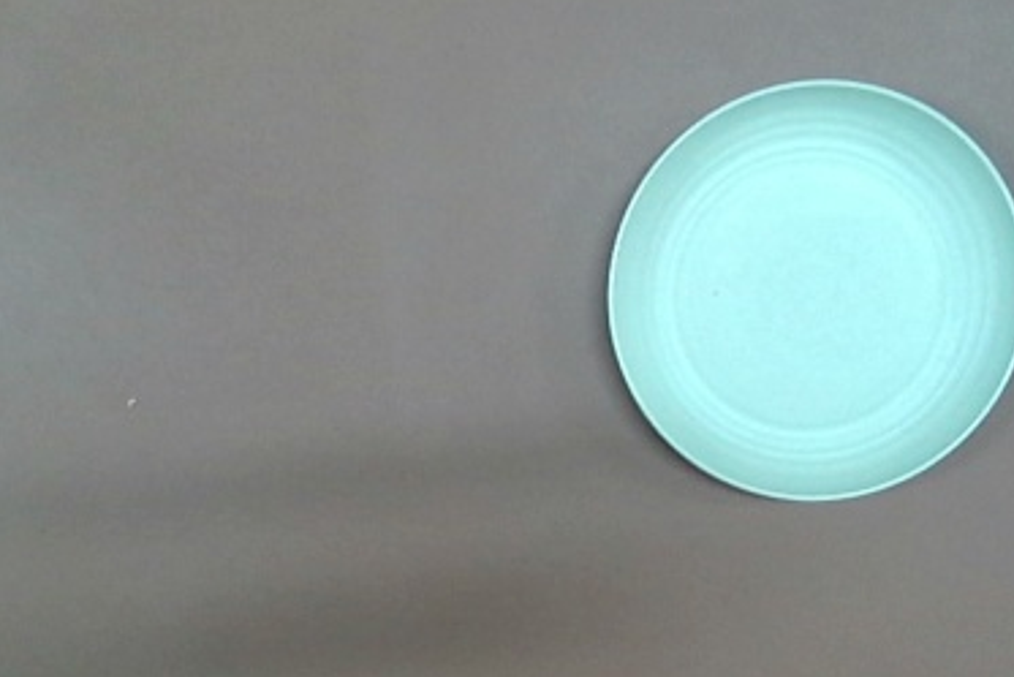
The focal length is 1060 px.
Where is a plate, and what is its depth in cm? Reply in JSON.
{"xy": [822, 262], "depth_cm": 58.3}
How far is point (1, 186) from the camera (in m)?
0.617
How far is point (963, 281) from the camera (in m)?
0.576
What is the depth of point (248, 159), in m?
0.605
